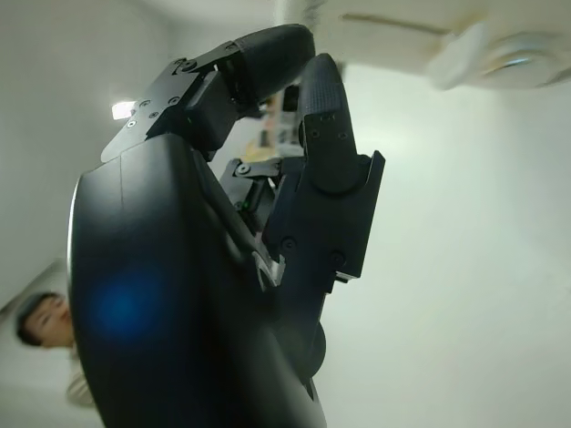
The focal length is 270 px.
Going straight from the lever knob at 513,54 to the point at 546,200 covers 0.104 m.
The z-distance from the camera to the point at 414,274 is 0.306 m.
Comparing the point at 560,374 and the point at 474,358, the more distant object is the point at 474,358.
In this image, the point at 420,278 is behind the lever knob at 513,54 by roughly 0.153 m.
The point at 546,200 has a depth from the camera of 0.187 m.
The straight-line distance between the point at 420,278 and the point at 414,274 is 0.009 m.
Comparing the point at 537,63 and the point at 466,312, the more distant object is the point at 466,312.
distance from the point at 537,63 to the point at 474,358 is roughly 0.215 m
